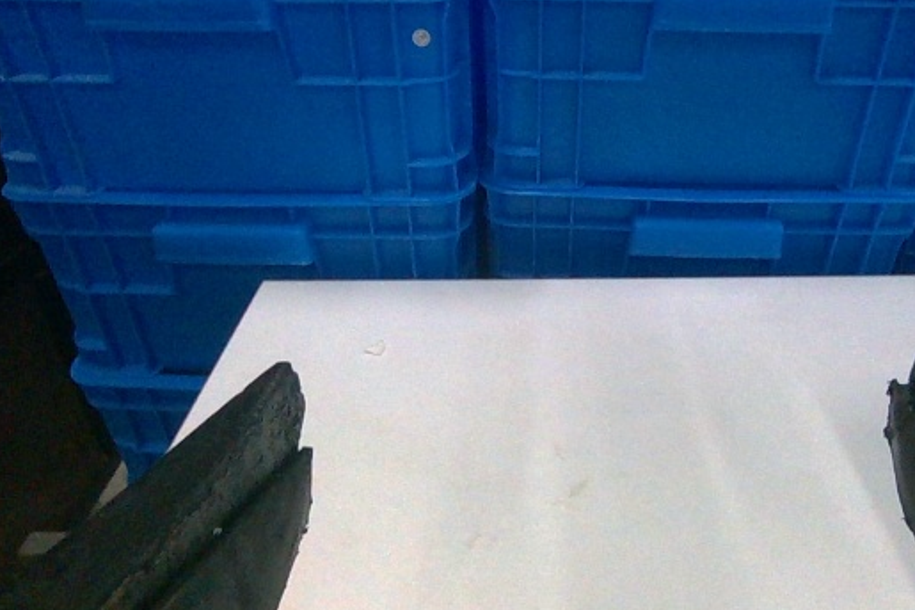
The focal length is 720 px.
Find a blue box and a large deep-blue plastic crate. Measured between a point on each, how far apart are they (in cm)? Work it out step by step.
Blue box: pixel (590, 230), depth ≈ 51.4 cm
Large deep-blue plastic crate: pixel (777, 47), depth ≈ 44.7 cm
Difference across the image ≈ 16.0 cm
Depth difference = 51.4 - 44.7 = 6.7 cm
Straight-line distance = √(difference across the image² + depth difference²) = √(16.0² + 6.7²) = 17.3 cm
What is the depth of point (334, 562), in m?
0.310
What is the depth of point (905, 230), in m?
0.516
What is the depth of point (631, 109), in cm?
47.0
